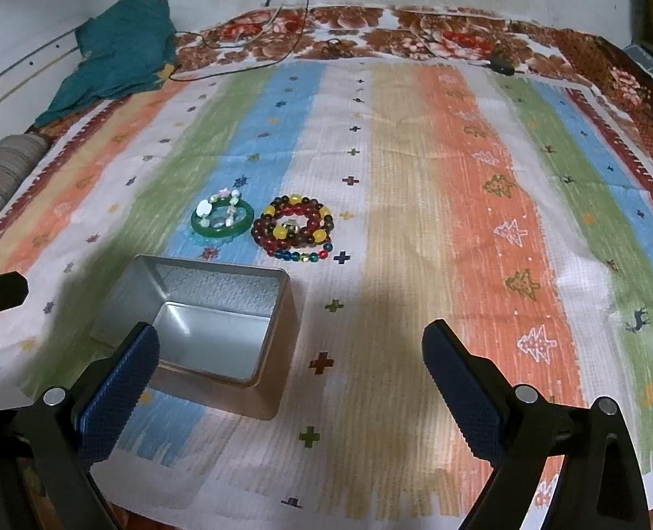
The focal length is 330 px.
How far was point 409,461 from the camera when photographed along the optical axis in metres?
0.194

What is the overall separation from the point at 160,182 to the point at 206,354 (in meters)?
0.290

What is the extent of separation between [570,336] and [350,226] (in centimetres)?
25.5

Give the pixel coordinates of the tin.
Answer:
(211, 316)

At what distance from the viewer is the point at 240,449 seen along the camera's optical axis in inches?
7.87

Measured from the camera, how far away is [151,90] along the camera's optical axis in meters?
0.698

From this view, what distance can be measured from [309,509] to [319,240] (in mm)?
245

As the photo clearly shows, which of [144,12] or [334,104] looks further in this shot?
[144,12]

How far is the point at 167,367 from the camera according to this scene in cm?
19.0

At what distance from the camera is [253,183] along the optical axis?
0.410 meters

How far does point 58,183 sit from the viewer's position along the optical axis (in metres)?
0.471

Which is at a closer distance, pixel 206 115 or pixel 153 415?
pixel 153 415

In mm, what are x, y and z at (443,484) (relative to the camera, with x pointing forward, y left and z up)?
(178, -81, -149)

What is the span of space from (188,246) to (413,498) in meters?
0.329

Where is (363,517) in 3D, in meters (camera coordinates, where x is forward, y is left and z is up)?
(0.162, -0.027, -0.158)

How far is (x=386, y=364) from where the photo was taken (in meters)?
0.250

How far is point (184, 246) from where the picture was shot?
0.352 meters

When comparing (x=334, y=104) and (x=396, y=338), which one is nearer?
(x=396, y=338)
